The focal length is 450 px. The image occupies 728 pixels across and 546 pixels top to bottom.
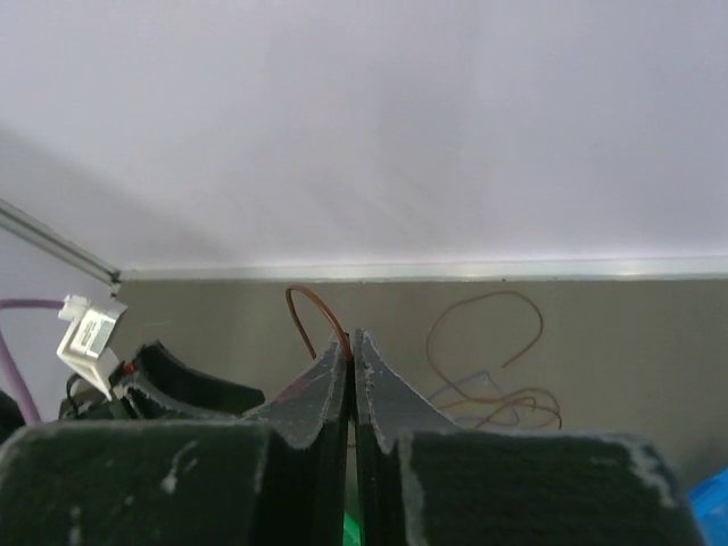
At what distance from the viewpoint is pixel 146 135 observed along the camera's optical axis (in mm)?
523

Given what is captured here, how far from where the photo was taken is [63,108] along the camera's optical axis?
0.503 meters

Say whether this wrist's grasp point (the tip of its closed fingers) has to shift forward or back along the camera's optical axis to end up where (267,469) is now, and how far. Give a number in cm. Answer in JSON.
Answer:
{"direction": "back", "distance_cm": 11.6}

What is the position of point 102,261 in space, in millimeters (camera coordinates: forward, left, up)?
(885, 522, 32)

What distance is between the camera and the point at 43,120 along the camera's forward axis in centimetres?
52.6

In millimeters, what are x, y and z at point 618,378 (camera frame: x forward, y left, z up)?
(512, -295, -117)

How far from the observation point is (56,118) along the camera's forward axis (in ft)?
1.708

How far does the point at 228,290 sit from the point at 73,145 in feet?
1.034

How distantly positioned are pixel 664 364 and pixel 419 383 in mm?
286

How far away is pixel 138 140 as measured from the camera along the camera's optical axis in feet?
1.751

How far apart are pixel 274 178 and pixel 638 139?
0.397m

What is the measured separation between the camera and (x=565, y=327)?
55.8cm

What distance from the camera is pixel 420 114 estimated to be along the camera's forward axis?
432mm

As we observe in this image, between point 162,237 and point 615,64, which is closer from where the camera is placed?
point 615,64

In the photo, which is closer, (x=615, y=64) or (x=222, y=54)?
(x=615, y=64)

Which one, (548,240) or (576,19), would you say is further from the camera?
(548,240)

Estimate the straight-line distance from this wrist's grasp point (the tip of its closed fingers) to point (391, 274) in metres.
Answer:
0.536

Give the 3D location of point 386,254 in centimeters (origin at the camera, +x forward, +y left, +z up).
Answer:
(68.2, -3.4, 3.4)

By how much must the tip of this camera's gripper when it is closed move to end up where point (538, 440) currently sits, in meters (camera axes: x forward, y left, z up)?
(-0.115, -0.017, 0.008)

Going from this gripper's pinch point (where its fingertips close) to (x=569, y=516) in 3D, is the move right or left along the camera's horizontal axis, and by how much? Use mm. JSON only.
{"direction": "right", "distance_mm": 18}

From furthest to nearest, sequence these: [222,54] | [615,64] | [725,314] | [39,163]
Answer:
1. [39,163]
2. [725,314]
3. [222,54]
4. [615,64]

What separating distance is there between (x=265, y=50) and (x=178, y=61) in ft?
0.303

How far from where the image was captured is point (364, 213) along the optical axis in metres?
0.595

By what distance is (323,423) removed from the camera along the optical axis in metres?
0.075

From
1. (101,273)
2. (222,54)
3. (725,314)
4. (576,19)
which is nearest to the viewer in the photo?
(576,19)

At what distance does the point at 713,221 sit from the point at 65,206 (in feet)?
2.955
